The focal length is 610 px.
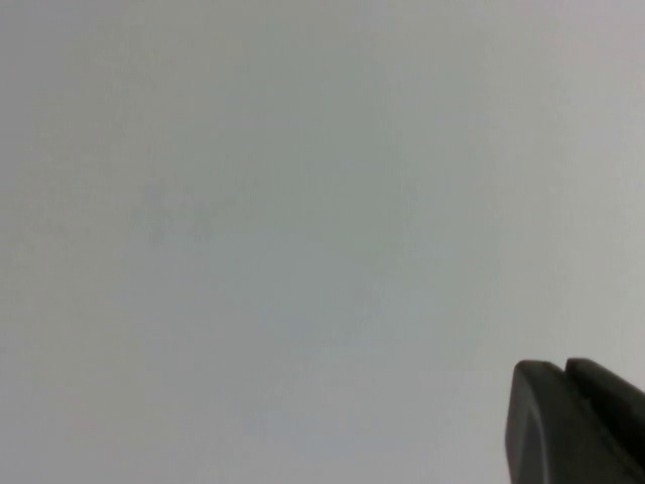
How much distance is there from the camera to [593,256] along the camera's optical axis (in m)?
0.369

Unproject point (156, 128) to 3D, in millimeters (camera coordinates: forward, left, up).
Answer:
(361, 96, 72)

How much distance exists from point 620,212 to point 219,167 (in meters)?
0.241

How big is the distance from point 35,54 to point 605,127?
33.9 centimetres

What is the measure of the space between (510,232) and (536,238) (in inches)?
0.64

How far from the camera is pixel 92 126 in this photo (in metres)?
0.362

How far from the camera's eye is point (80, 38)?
1.183 ft

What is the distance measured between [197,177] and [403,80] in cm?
13.5

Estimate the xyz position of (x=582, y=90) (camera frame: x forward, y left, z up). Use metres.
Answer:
(0.363, -0.155, 0.095)

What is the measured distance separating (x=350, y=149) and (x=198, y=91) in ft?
0.314

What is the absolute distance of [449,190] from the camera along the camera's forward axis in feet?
1.193

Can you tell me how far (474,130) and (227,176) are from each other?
0.489 feet

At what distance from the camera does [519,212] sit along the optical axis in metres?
0.367

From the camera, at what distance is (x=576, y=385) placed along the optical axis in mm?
98

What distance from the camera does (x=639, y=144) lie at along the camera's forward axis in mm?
365

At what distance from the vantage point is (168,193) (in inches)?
14.27

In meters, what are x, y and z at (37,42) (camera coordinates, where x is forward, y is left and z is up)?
(0.361, 0.165, 0.122)

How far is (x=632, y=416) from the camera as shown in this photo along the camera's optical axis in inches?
3.49
